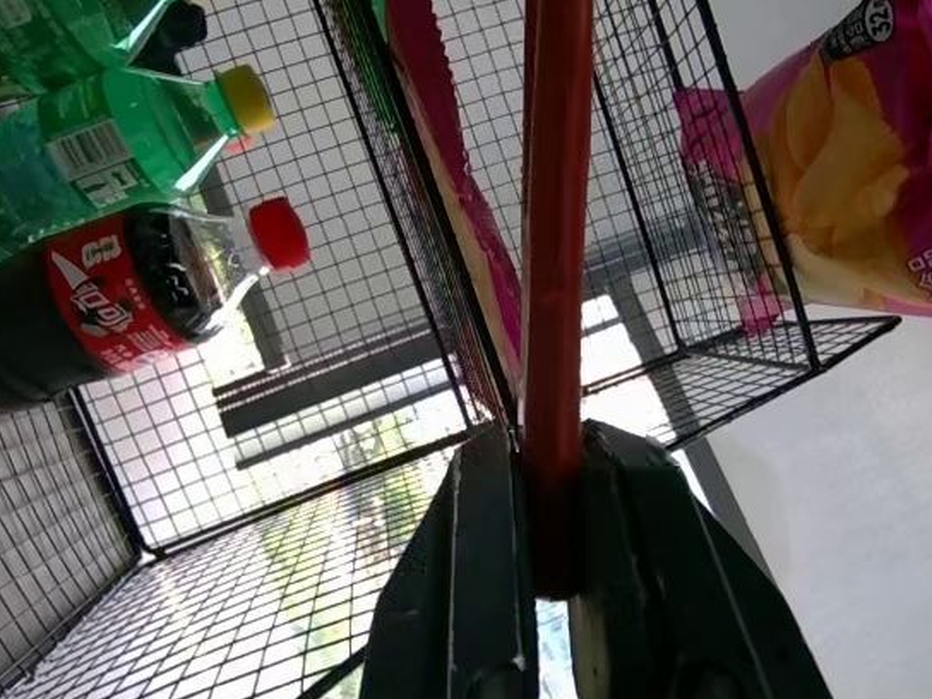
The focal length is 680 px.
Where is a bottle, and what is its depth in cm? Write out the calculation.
Position in the image: (107, 297)
Opposite edges: (86, 226), (137, 367)
Size in the image = √((137 − 86)² + (367 − 226)²) = 150 px
Actual size ≈ 5.8 cm
Distance from the camera = focal length × actual size ÷ size in the image = 680 × 5.8 ÷ 150 = 26.3 cm
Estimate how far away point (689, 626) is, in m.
0.062
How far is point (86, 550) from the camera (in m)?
0.326
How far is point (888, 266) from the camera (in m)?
0.250
